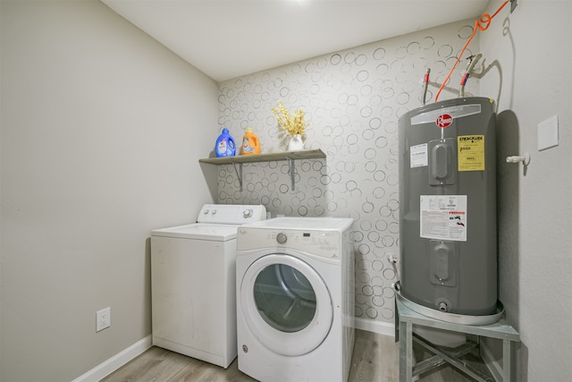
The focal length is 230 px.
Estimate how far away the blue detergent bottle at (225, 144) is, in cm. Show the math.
Opposite edges: (225, 128), (225, 157)
Real size ≈ 28.2 cm
Apparent size = 157 - 128 = 29 px
Depth = focal length * real size / apparent size = 230 * 28.2 / 29 = 223.7 cm
